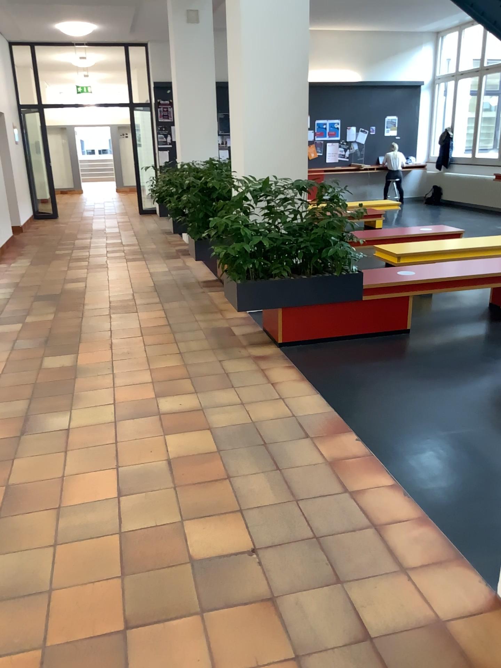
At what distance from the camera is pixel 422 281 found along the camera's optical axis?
4.47 meters

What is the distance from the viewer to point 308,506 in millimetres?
2395

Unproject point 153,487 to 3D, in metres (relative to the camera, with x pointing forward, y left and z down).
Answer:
(2.54, 0.44, 0.74)

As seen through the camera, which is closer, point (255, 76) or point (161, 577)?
point (161, 577)

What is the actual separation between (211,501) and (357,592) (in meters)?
0.77

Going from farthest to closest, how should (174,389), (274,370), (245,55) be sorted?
(245,55), (274,370), (174,389)

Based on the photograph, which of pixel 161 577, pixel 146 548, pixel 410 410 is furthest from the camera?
pixel 410 410

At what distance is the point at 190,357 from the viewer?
409 centimetres

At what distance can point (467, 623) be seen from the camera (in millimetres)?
1798

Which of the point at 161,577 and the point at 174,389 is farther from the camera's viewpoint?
the point at 174,389

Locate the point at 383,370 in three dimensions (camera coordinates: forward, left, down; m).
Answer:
(3.80, -0.92, 0.30)

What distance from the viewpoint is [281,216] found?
415 centimetres

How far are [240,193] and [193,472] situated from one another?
239cm

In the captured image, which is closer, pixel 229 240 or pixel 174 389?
pixel 174 389

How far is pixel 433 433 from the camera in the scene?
2965 mm

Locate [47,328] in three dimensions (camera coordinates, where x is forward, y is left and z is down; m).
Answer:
(4.78, 1.74, 0.02)

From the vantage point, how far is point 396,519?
230cm

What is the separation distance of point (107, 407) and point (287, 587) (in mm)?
1769

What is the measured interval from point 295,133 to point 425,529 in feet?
11.8

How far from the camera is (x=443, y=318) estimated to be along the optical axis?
15.8ft

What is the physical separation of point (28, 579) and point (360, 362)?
2.57 metres

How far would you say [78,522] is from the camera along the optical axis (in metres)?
2.32

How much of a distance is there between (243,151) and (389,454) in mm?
3003
